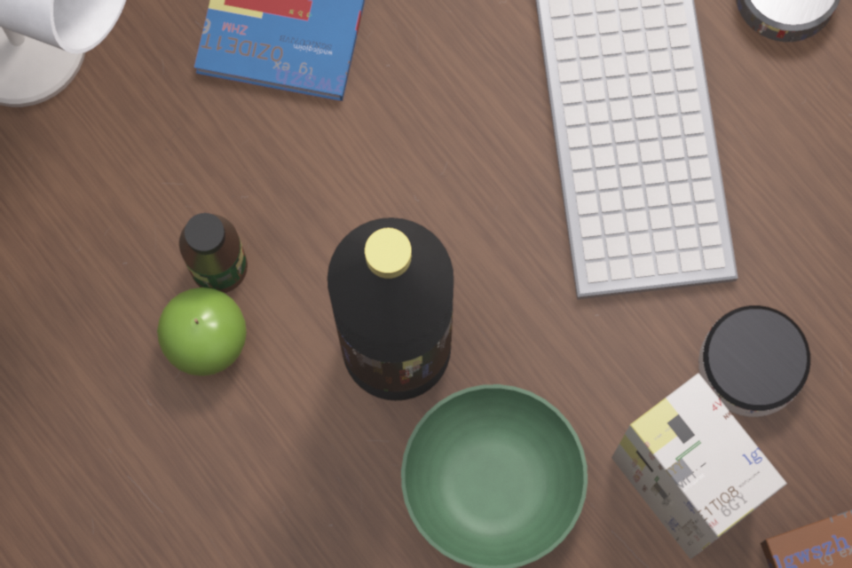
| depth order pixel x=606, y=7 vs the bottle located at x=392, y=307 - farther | pixel x=606, y=7 |
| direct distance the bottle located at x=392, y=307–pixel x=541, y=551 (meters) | 0.3 |
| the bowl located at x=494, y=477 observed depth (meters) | 1.6 |
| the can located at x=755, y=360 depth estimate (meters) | 1.6 |
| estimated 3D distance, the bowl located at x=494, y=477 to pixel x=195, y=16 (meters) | 0.5 |
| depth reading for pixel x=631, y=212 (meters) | 1.6 |
